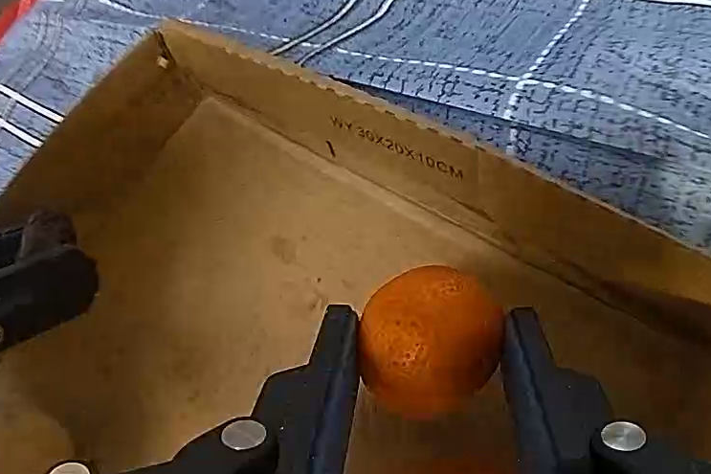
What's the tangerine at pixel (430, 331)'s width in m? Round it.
0.03
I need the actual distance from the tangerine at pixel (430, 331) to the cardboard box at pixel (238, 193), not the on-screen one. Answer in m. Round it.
0.10
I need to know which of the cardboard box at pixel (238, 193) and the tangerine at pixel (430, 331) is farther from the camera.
cardboard box
